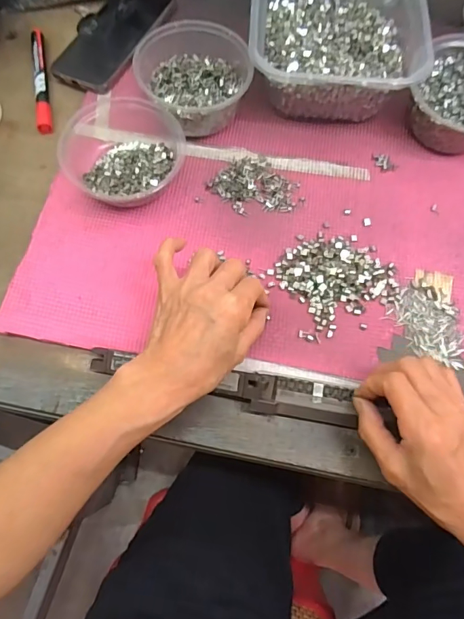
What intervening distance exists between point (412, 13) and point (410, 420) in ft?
1.347

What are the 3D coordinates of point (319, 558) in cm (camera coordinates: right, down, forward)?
(15.1, 42.8, 74.8)

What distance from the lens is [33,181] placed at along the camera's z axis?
457 mm

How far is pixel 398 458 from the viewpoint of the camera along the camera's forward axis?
0.310m

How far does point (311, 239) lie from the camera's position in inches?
16.67

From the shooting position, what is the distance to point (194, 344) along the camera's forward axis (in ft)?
1.029

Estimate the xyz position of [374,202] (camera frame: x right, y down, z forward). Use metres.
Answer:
(0.144, -0.108, 0.439)

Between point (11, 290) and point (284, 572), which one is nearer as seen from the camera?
point (11, 290)

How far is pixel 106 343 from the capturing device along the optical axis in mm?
381

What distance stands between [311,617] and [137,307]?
1.471 feet

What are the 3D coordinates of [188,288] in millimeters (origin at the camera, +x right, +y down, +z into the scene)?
(-33, -16, 329)

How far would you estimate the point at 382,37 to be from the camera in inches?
18.36

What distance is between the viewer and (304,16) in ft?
1.543

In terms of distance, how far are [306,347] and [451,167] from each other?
0.838 ft

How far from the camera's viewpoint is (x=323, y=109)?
451mm

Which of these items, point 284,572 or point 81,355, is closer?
point 81,355

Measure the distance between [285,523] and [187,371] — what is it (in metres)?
0.346

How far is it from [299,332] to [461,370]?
5.70 inches

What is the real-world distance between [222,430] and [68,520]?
0.132m

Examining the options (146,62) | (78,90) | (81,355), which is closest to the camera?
(81,355)

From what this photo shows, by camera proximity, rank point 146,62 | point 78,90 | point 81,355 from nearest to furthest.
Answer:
1. point 81,355
2. point 146,62
3. point 78,90

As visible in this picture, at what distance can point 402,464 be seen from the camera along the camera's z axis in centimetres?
30.8

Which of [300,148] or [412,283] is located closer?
[412,283]
